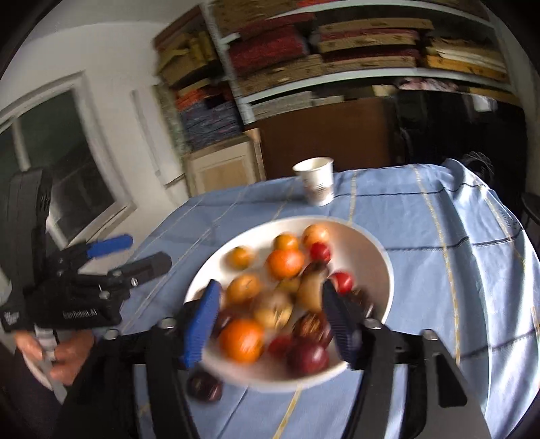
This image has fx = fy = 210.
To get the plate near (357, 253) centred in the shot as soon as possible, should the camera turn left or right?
Right

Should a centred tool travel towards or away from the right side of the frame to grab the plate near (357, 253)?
Towards

